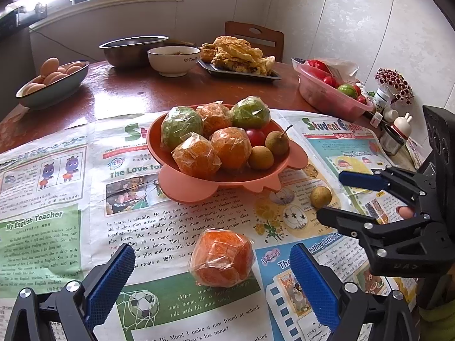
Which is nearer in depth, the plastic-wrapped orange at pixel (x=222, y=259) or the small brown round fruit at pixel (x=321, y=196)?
Should be the plastic-wrapped orange.
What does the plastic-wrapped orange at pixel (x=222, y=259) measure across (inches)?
roughly 1.5 inches
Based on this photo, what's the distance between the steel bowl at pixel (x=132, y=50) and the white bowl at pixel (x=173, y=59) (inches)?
Approximately 5.2 inches.
